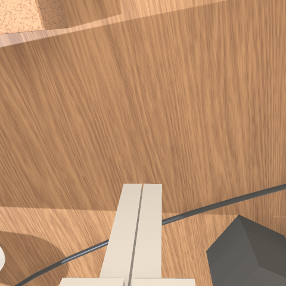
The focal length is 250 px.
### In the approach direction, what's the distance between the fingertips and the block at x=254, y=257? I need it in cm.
1.4 cm

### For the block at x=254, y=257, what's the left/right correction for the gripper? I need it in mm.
78 mm right

